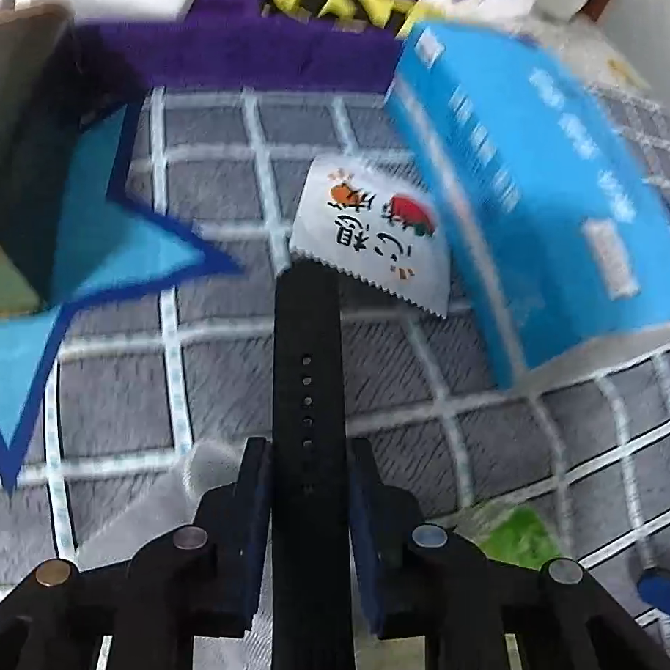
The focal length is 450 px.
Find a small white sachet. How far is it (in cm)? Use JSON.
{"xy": [372, 231], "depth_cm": 16.6}
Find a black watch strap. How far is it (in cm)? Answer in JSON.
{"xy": [308, 383], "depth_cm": 13.2}
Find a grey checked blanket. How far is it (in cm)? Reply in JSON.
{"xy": [181, 399], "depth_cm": 13.6}
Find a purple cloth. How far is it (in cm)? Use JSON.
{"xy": [242, 17], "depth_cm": 16.1}
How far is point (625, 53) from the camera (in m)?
0.446
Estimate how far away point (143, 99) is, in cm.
17.9
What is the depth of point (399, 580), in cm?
7.4
